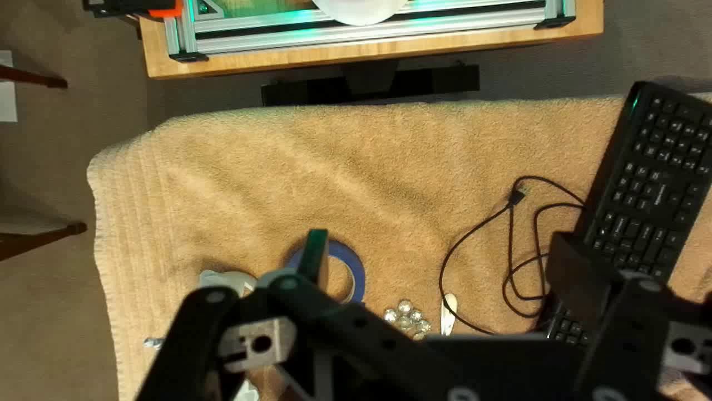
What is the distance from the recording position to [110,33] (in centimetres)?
128.3

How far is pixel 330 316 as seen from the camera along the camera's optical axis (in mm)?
94

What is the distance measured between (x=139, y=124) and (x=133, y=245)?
3.044 feet

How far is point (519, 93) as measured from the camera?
1.26 metres

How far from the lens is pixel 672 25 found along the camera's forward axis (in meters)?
1.22

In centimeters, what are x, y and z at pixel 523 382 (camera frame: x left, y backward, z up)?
(-3.3, -8.3, -3.7)

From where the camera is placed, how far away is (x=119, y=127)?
1326 millimetres

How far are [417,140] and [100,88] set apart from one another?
1233mm

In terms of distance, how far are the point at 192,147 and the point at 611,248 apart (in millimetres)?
552

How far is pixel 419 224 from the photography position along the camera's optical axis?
53.3cm

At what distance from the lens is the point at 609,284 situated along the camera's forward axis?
123mm

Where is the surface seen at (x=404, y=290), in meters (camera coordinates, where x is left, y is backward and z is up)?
(-0.062, -0.551, -0.119)

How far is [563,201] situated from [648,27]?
1054mm

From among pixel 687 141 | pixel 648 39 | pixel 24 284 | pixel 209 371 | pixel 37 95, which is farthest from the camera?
pixel 24 284

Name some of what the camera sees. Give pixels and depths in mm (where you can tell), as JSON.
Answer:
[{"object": "looped cable", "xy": [517, 196]}, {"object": "black keyboard", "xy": [645, 211], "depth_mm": 510}, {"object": "tan towel", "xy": [334, 150], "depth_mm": 525}]

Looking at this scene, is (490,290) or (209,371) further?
(490,290)

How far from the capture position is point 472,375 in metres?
0.07

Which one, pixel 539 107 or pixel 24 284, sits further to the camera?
pixel 24 284
